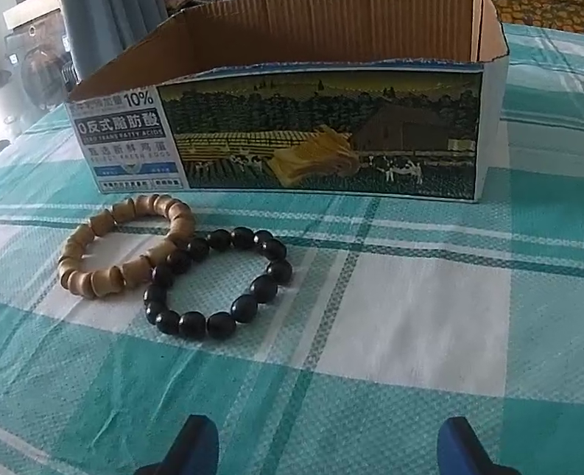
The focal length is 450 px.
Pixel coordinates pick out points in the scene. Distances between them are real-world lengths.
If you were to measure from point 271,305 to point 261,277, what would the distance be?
1.4cm

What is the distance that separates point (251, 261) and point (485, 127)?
14.3 centimetres

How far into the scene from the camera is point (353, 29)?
38.3 centimetres

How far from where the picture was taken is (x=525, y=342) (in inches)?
6.63

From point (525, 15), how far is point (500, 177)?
1.857 meters

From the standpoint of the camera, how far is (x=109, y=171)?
31.1 cm

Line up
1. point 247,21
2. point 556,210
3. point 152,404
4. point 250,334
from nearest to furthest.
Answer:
point 152,404, point 250,334, point 556,210, point 247,21

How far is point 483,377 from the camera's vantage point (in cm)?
16.0

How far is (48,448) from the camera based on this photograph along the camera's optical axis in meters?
0.162

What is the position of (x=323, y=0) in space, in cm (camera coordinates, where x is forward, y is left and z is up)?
(37.2, -2.5, 21.7)

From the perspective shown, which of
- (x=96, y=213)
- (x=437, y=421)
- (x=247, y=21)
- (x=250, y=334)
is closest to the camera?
(x=437, y=421)

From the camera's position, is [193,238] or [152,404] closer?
[152,404]

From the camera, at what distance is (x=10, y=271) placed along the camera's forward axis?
0.272 meters

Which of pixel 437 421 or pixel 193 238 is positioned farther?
pixel 193 238

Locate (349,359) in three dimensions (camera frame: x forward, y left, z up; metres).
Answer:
(0.178, -0.023, -0.049)

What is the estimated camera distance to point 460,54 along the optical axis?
14.39 inches

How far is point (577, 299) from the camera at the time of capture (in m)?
0.181

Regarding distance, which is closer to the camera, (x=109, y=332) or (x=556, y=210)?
(x=109, y=332)

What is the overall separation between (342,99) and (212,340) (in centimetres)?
13.7

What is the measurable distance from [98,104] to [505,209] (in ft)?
0.856

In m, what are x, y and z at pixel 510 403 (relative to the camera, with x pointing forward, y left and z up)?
(0.148, -0.082, -0.061)

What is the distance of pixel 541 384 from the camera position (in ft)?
0.497

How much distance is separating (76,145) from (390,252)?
13.85 inches
